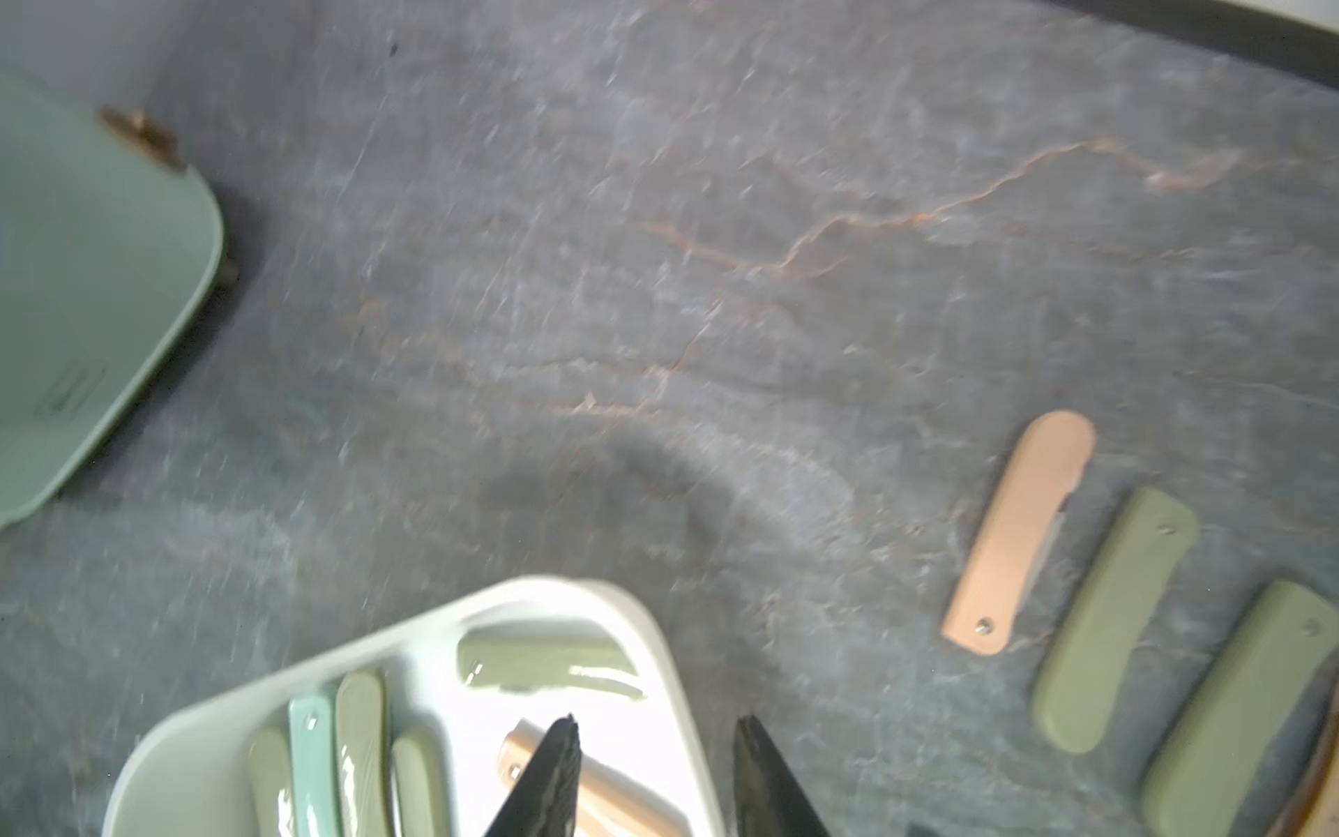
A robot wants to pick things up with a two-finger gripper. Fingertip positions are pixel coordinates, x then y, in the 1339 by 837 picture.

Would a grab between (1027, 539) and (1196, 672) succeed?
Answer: No

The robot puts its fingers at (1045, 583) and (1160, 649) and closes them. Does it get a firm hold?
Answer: Yes

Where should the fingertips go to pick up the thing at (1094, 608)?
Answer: [[1047, 584], [1159, 648]]

